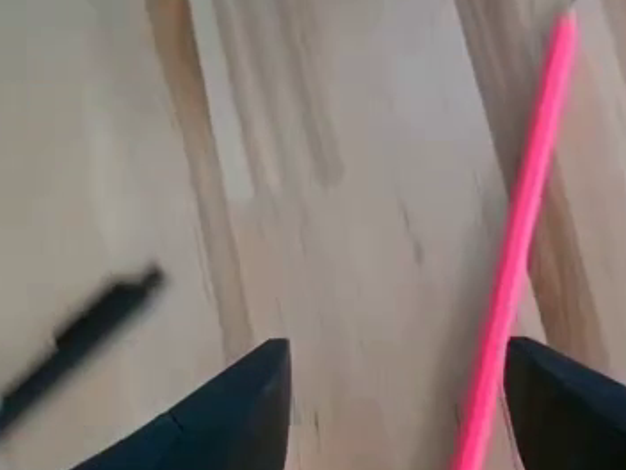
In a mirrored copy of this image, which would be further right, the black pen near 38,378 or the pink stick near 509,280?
the black pen
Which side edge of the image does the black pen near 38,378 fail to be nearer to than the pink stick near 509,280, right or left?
right
